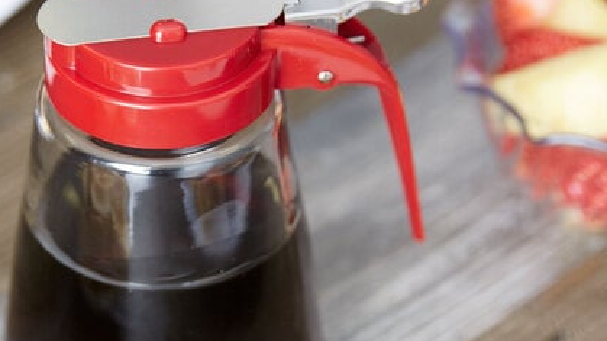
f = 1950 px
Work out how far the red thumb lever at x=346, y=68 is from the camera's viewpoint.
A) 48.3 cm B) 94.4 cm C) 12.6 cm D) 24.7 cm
A) 48.3 cm
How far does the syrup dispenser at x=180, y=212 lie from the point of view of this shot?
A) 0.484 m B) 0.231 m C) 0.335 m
A) 0.484 m
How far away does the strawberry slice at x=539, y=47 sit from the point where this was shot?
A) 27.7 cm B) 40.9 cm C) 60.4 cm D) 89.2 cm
C) 60.4 cm
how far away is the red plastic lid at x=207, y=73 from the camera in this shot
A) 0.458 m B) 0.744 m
A) 0.458 m
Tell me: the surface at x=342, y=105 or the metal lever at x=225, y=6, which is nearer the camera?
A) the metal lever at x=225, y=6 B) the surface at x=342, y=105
A) the metal lever at x=225, y=6
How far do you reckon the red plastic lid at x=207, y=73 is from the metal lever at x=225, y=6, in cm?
2.0 cm
